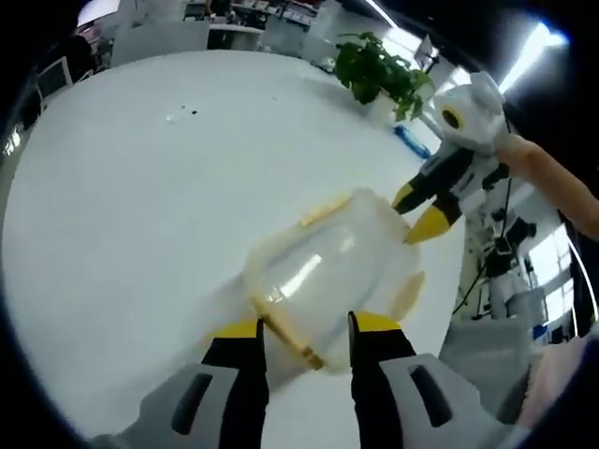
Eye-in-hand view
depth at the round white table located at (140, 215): 16 cm
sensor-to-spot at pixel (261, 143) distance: 29 cm
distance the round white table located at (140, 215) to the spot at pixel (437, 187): 34 cm
